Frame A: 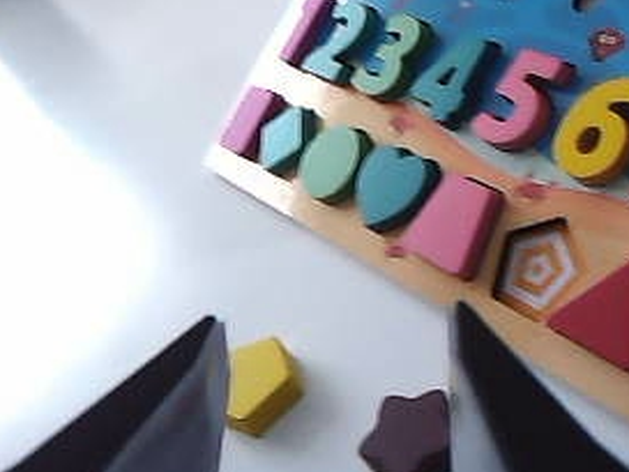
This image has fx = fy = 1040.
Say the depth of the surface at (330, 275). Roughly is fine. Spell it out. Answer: Forty-four centimetres.
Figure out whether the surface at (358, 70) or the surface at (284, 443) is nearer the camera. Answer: The surface at (284, 443).
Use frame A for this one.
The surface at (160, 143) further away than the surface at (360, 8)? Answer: Yes.
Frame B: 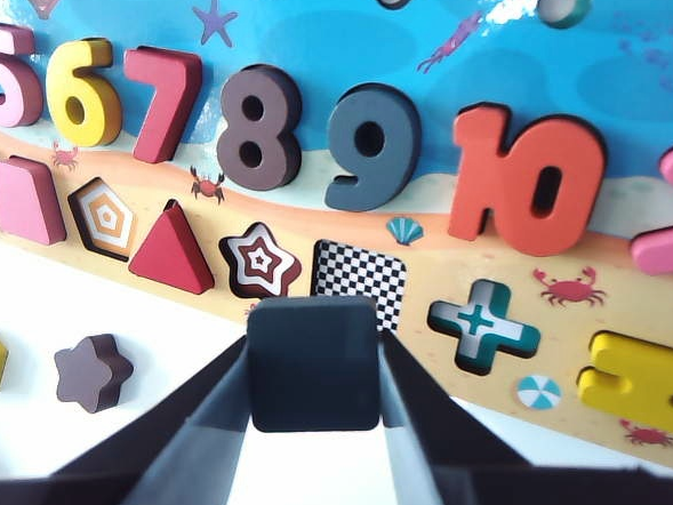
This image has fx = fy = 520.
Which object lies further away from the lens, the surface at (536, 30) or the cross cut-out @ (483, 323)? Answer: The cross cut-out @ (483, 323).
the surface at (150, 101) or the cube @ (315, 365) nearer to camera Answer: The cube @ (315, 365).
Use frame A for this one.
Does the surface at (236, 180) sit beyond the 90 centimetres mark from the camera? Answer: No.
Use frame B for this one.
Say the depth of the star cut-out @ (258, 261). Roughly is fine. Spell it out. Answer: Twenty centimetres.
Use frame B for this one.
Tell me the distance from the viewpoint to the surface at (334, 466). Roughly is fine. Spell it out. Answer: Twenty-one centimetres.
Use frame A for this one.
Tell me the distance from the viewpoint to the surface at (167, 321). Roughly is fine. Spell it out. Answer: Forty-seven centimetres.
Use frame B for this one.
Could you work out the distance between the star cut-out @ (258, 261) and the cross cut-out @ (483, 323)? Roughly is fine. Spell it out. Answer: Nine centimetres.
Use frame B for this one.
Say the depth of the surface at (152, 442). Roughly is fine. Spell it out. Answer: Seven centimetres.
